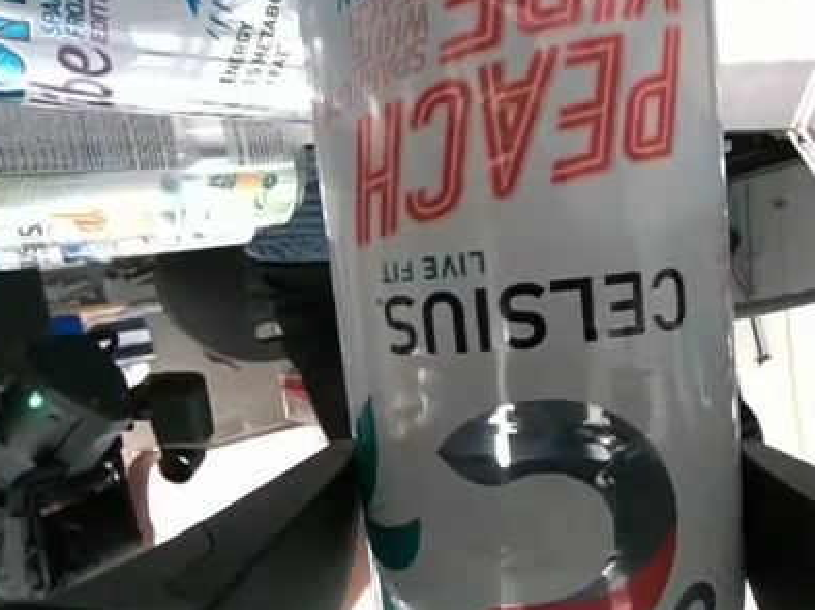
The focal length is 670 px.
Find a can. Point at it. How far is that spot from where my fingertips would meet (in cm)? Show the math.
Where the fingertips would meet: at (535, 466), depth ~ 11.0 cm
Can: at (520, 127), depth ~ 7.3 cm
Ahead = object depth - fingertip depth = 7.3 - 11.0 = -3.7 cm
Right of the fingertips ~ -0.5 cm
Down from the fingertips ~ -4.3 cm
Total distance = sqrt(ahead**2 + right**2 + down**2) = sqrt((-3.7)**2 + (-0.5)**2 + (-4.3)**2) = 5.7 cm
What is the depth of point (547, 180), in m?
0.074
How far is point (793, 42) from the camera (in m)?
0.354
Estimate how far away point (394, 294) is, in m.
0.082
